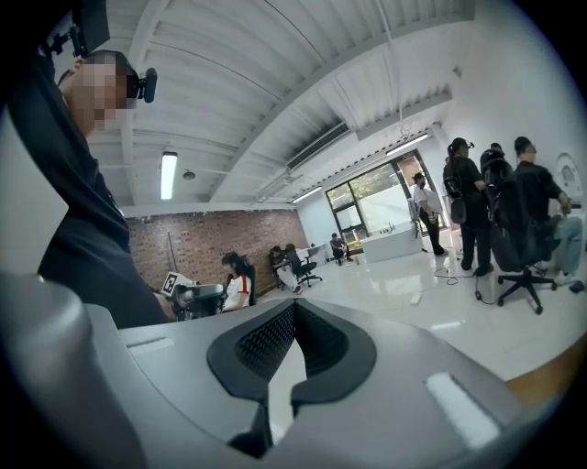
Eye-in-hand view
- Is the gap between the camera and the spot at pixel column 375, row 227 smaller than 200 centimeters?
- nope
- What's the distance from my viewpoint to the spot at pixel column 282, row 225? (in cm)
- 481.3 centimeters
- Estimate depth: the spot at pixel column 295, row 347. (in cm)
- 120.3 centimeters
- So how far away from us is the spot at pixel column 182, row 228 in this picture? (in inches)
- 94.6 inches
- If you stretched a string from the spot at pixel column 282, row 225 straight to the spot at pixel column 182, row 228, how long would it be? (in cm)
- 307.2 centimeters
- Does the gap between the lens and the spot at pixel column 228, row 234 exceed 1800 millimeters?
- yep
